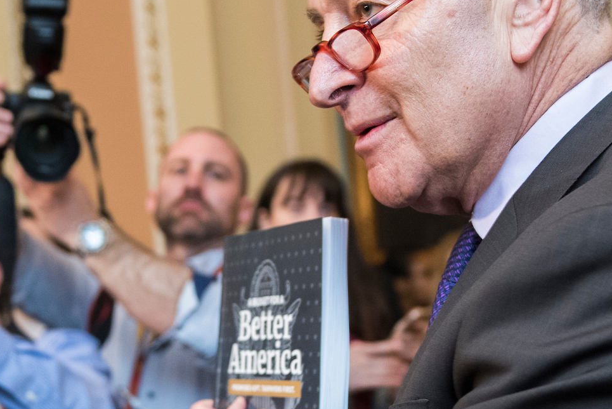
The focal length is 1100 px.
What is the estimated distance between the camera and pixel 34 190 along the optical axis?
2402 millimetres

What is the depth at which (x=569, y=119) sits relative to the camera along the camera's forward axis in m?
1.02

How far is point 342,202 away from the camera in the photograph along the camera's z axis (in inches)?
108

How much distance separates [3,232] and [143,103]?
1583 mm

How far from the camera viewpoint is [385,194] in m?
1.09

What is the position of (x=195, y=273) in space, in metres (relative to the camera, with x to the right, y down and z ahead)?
(-0.23, 0.14, 2.25)

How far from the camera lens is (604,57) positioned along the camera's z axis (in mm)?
1057

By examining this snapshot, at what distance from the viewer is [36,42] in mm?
2195

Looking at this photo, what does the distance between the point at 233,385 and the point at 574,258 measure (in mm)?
489

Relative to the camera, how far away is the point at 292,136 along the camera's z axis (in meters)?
3.94

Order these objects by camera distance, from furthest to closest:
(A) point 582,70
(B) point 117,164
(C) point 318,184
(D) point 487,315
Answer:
(B) point 117,164
(C) point 318,184
(A) point 582,70
(D) point 487,315

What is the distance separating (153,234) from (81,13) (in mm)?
782

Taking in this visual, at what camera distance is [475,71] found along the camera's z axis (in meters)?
1.00

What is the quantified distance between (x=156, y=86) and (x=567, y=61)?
9.32 ft

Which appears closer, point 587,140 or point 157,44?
point 587,140

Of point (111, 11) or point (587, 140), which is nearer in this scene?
point (587, 140)

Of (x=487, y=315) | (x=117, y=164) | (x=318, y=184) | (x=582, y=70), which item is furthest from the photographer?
(x=117, y=164)

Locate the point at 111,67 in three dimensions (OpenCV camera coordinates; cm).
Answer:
(-66, -46, 374)

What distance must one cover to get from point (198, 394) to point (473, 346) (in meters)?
1.45

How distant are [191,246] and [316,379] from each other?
5.68 ft

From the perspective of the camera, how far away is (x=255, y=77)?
3935 millimetres

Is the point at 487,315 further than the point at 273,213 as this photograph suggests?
No

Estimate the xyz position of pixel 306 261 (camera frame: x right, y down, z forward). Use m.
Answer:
(0.00, 0.06, 1.11)
